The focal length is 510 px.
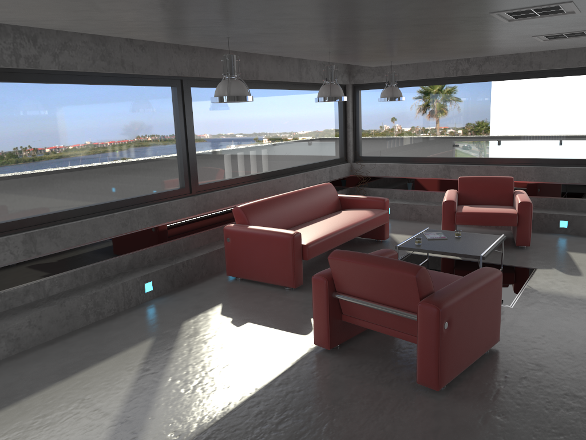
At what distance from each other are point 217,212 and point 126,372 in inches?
125

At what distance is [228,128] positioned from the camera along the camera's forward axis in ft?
23.5

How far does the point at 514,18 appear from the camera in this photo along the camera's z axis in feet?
13.7

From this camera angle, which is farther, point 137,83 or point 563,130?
point 563,130

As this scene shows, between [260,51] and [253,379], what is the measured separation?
3554mm

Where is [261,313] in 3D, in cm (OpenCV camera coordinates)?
(-31, 94, 511)

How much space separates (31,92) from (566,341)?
5.30 metres

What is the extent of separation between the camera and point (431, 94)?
29.6 feet

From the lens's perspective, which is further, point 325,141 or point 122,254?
point 325,141

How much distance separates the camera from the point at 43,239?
4.90 meters

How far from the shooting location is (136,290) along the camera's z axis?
17.9ft

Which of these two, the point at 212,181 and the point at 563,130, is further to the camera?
the point at 563,130

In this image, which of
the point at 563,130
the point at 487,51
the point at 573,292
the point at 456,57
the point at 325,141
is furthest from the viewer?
the point at 325,141

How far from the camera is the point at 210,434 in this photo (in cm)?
320

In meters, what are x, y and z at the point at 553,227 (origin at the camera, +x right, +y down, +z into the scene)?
(3.99, 0.11, 7.78)

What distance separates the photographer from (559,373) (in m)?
3.75

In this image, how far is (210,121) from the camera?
685cm

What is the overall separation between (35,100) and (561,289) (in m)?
5.70

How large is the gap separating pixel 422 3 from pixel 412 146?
6.12m

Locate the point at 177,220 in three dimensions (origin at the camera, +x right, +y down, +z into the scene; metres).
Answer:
(-1.44, 0.01, 6.31)

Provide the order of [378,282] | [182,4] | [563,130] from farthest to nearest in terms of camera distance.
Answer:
[563,130]
[378,282]
[182,4]

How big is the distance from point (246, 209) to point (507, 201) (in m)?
4.06

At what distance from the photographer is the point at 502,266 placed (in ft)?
20.2
